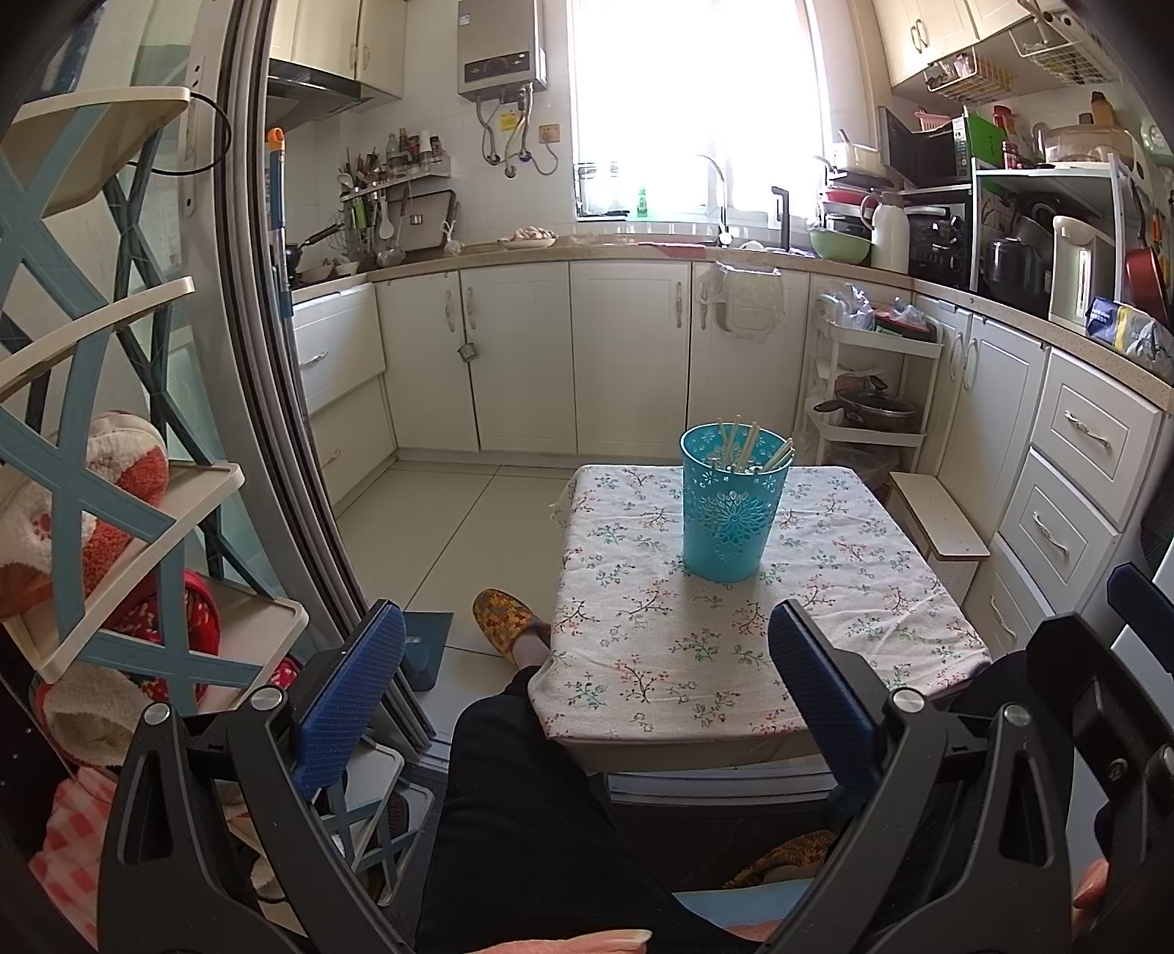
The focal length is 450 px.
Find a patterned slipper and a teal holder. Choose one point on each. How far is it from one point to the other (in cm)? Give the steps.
Patterned slipper: at (503, 617), depth ~ 88.7 cm
Teal holder: at (734, 507), depth ~ 45.1 cm
Difference across the image ~ 41.3 cm
Depth difference = 88.7 - 45.1 = 43.6 cm
Straight-line distance = sqrt(difference across the image**2 + depth difference**2) = sqrt(41.3**2 + 43.6**2) = 60.1 cm
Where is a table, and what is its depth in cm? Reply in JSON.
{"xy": [661, 661], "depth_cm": 41.3}
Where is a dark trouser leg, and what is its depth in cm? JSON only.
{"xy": [529, 808], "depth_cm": 29.2}
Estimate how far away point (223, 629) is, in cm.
33.2
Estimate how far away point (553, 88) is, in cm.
135.3
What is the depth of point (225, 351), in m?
0.318
